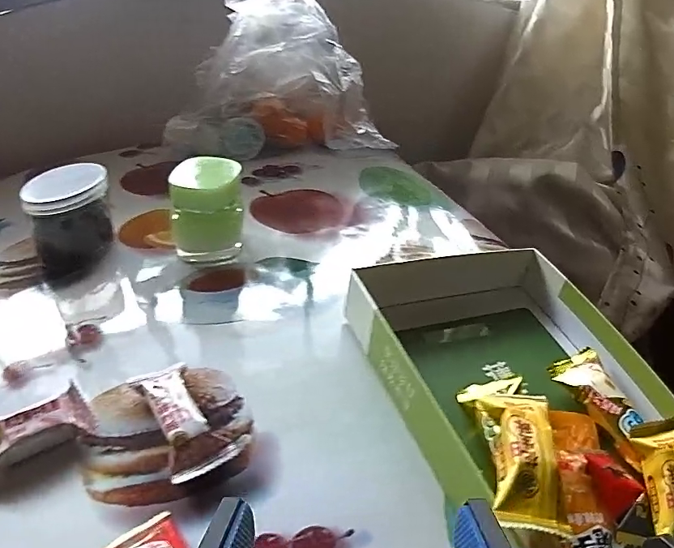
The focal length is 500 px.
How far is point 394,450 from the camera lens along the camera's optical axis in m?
0.24

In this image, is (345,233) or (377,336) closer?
(377,336)

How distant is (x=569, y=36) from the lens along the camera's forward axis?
0.65 metres

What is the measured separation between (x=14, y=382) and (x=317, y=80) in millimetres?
375

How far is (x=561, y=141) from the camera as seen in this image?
70.0 cm

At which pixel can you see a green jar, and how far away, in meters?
(206, 208), 0.336 meters

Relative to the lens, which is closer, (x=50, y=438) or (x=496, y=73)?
(x=50, y=438)

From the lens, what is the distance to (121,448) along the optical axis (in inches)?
8.76

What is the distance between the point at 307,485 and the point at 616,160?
57.8cm

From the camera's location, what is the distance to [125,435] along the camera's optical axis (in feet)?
0.75

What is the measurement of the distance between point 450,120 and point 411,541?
2.239ft

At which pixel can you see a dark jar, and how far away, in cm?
(66, 222), 33.2 cm

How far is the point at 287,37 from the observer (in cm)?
45.6

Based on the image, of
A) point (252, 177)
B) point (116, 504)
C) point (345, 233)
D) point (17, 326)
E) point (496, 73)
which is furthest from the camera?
point (496, 73)

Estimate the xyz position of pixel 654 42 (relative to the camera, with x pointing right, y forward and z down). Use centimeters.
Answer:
(41.9, 53.3, -34.7)

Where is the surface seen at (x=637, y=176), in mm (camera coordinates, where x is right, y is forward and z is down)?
(389, 567, -149)

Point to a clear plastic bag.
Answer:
[277, 76]

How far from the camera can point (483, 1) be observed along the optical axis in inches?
26.50

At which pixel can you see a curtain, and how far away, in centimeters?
[612,84], 55.3 centimeters

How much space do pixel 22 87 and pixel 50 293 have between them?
339mm

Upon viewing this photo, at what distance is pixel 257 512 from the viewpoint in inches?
7.97
